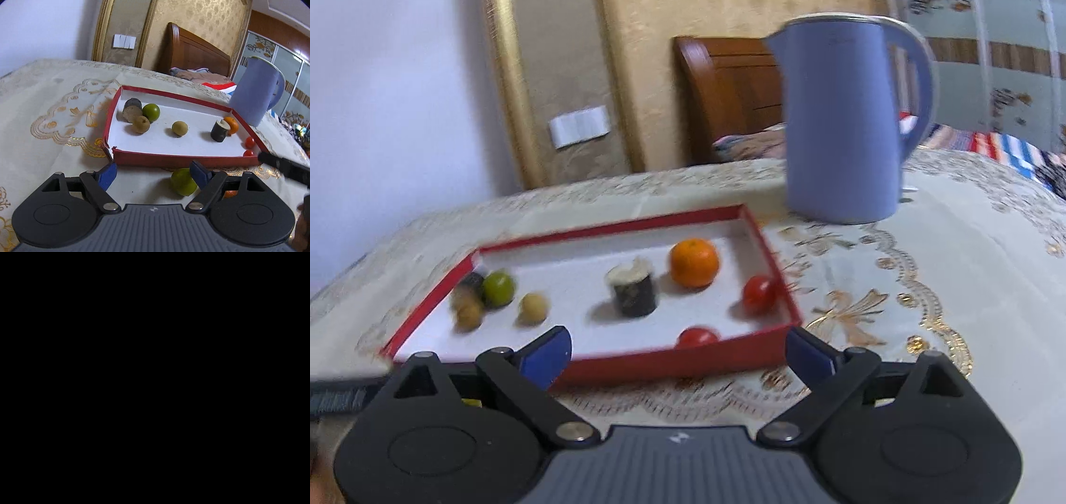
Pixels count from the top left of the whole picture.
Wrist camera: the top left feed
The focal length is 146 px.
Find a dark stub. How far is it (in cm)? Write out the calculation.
Location: (132, 110)
Opposite edges: (123, 116), (141, 102)
Apparent span = √((141 − 123)² + (116 − 102)²) = 23 px
True span ≈ 4.1 cm
Distance = focal length × true span / apparent span = 146 × 4.1 / 23 = 26.0 cm
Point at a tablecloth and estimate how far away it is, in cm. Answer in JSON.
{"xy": [48, 108], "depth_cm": 22.9}
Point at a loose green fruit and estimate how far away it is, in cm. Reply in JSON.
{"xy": [182, 182], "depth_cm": 14.9}
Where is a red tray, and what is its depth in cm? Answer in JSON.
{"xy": [174, 160], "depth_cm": 17.5}
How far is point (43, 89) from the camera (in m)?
0.281
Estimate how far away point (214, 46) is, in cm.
161.8
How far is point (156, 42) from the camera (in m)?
1.071
